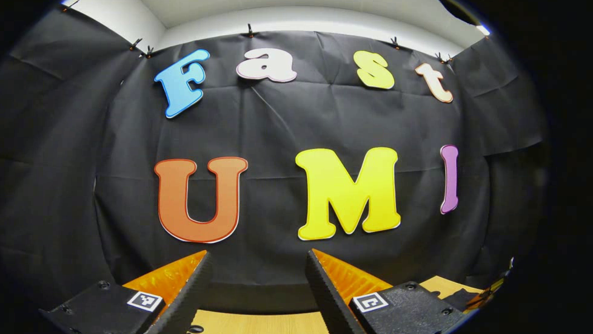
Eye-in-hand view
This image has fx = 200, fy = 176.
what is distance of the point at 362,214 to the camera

Its depth is about 55.7 cm.

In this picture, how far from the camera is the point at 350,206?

About 55.6 cm from the camera.

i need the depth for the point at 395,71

About 73.1 cm from the camera.

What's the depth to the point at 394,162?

Its depth is about 60.9 cm.

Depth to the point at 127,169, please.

I'd say 48.1 cm.

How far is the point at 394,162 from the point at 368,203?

Somewhere around 18.8 cm.

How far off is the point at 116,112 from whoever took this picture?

Approximately 50.3 cm.

